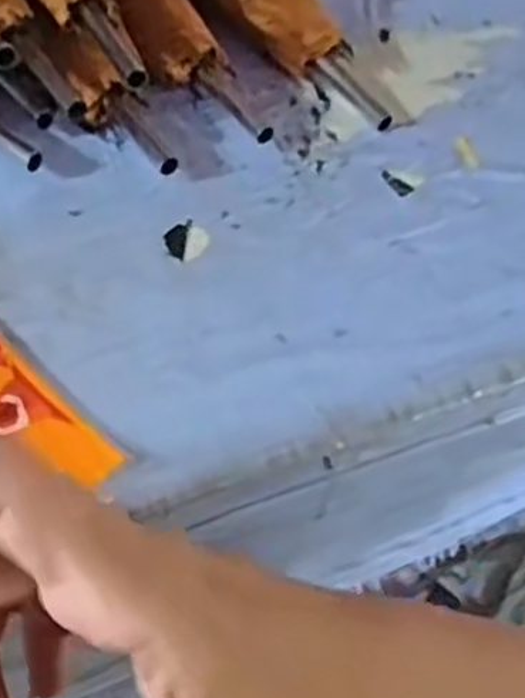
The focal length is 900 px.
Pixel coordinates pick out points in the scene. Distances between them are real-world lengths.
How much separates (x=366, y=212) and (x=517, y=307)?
79 millimetres

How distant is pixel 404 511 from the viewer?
399mm

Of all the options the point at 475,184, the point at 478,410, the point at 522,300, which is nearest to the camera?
the point at 478,410

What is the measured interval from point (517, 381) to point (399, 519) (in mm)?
85

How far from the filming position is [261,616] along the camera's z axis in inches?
7.49

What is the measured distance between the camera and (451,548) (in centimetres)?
44.5

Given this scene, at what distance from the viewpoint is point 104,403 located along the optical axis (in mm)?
326

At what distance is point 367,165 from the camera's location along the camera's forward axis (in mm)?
435

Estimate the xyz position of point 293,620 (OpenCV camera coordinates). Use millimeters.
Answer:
(7, 59, 193)

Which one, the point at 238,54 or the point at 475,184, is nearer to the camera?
the point at 475,184

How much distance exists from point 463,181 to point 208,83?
131 mm

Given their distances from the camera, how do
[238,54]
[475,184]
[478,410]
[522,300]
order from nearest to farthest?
[478,410]
[522,300]
[475,184]
[238,54]

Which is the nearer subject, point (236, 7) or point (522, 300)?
point (522, 300)

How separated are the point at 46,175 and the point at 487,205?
0.201m

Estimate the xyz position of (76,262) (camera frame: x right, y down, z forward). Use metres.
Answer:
(-0.078, -0.035, 0.376)

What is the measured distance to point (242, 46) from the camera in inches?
19.07

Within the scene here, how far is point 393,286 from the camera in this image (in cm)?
38.4

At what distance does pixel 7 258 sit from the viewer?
373 millimetres

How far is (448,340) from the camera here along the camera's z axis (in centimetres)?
36.5

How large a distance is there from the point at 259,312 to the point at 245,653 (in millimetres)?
198

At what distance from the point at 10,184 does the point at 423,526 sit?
0.794ft

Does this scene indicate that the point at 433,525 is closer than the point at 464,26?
Yes

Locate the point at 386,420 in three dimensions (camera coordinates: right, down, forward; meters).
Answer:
(0.046, 0.027, 0.338)
